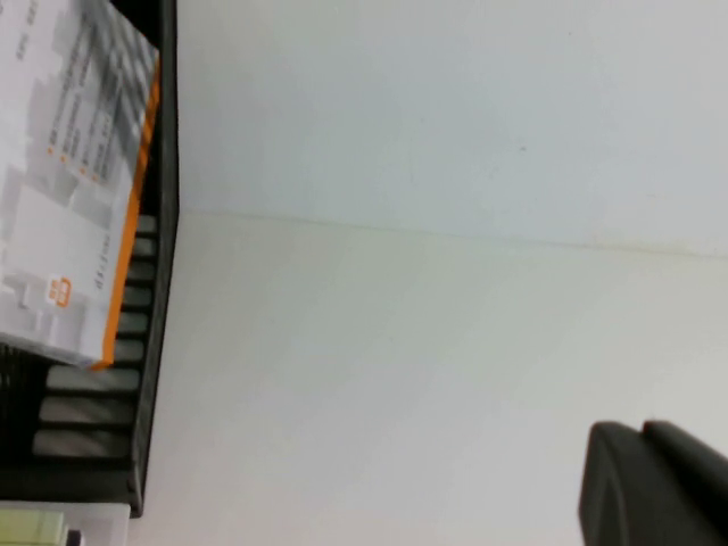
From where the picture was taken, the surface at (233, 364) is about 524 mm away.
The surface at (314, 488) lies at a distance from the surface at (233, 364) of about 111 mm.
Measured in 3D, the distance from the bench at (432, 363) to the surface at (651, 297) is 239 mm.
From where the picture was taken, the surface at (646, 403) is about 589 mm away.
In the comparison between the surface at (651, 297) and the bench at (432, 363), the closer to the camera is the bench at (432, 363).
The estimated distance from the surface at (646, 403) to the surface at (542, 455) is 116 mm.
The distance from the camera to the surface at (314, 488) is 487 mm.
